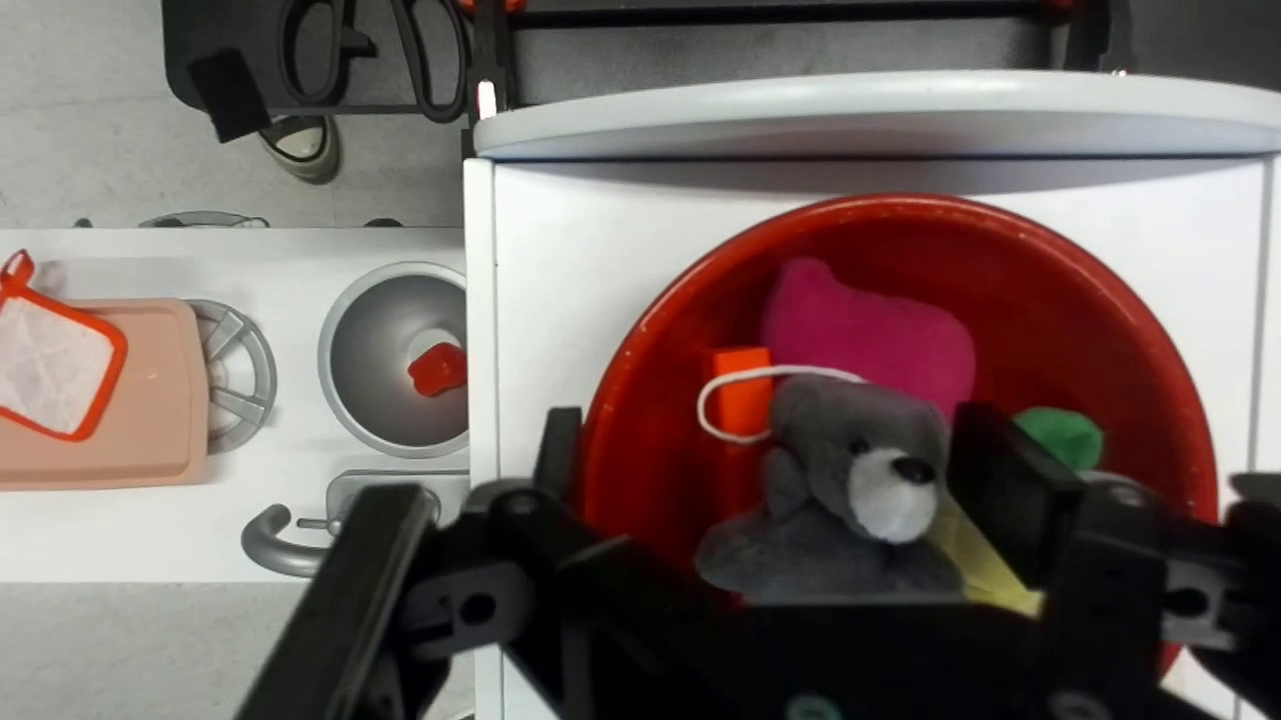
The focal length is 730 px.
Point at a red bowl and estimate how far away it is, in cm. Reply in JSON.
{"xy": [1151, 341], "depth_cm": 18.0}
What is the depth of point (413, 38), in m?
0.344
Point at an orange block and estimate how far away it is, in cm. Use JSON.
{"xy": [744, 390], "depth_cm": 19.0}
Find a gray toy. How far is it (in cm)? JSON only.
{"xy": [851, 480], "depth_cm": 15.6}
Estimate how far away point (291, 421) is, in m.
0.610
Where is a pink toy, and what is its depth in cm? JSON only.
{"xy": [871, 330], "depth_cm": 19.5}
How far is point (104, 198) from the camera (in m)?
1.039
